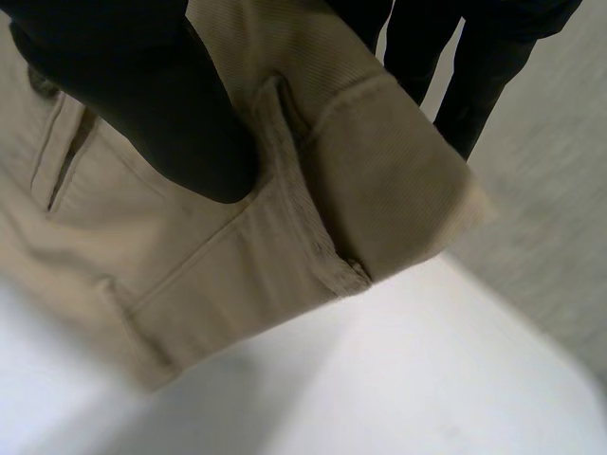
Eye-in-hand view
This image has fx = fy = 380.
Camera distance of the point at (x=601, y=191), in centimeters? 55.6 centimeters.
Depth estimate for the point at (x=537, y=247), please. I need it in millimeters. 615 millimeters.
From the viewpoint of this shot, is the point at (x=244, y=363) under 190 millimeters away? No.
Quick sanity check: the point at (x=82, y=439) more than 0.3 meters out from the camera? No.
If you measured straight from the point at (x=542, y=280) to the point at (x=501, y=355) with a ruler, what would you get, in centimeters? 20.5 centimeters.
